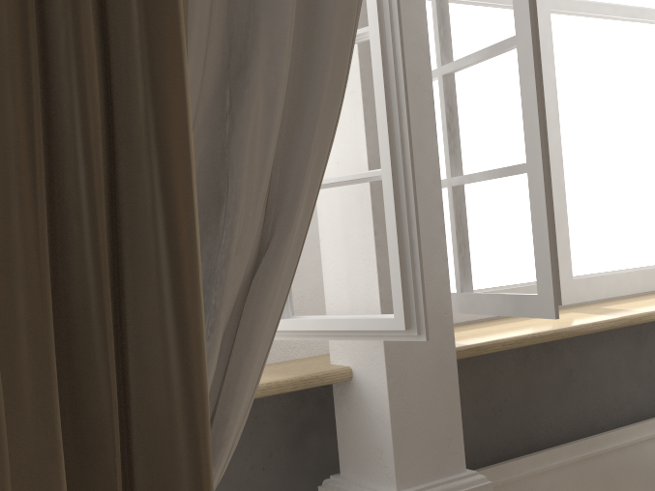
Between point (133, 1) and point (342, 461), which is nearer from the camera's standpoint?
point (133, 1)

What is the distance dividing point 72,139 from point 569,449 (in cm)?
192

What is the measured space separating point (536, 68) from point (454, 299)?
2.00 feet

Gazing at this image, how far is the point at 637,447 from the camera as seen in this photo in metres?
2.67

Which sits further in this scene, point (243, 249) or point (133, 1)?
point (243, 249)

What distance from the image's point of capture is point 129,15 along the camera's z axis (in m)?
1.05

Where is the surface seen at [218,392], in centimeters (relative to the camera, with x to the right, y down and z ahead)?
(-16, 21, 122)

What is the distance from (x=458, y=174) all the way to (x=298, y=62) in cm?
88

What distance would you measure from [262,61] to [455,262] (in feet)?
3.36

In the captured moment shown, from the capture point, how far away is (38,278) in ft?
3.29

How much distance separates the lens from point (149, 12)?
40.5 inches

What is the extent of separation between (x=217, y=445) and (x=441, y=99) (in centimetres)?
122

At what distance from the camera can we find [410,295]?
63.7 inches

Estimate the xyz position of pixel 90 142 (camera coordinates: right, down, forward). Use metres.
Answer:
(-0.28, -0.12, 1.01)

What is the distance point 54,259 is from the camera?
1033 millimetres

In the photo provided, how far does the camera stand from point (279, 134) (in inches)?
51.7

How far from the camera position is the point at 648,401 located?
2889mm

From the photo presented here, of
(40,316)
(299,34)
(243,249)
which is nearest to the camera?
(40,316)

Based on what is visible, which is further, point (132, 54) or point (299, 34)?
point (299, 34)

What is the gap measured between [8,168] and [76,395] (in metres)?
0.29

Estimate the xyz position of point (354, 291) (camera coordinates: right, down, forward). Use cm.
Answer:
(6, 10, 187)

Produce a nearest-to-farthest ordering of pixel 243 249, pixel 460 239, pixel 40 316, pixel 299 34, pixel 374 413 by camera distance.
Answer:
pixel 40 316, pixel 243 249, pixel 299 34, pixel 374 413, pixel 460 239

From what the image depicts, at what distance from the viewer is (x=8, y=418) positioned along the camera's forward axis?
0.96m
